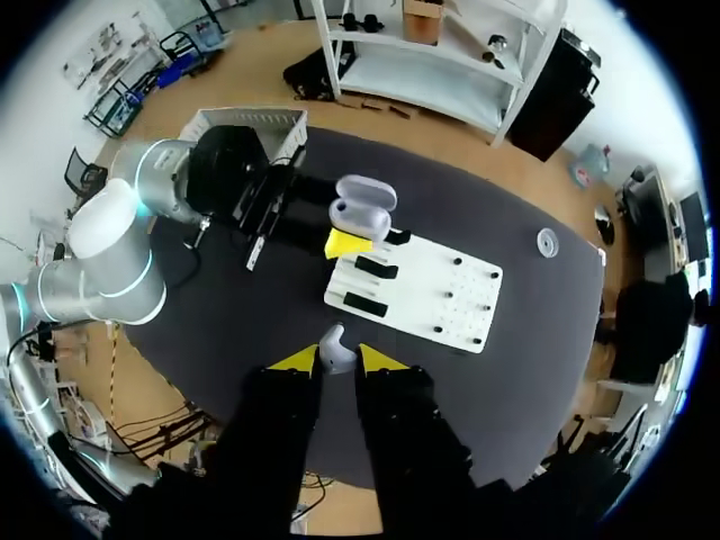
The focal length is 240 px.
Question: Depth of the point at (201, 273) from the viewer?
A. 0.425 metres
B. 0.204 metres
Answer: A

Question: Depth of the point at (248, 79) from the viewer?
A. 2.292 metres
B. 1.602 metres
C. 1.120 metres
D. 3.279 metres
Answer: B

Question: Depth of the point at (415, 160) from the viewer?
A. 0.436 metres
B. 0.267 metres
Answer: A

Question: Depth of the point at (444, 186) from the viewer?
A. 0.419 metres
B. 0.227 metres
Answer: A

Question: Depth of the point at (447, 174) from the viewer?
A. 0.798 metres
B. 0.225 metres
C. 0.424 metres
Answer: C

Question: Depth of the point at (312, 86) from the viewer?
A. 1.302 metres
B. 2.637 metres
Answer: A

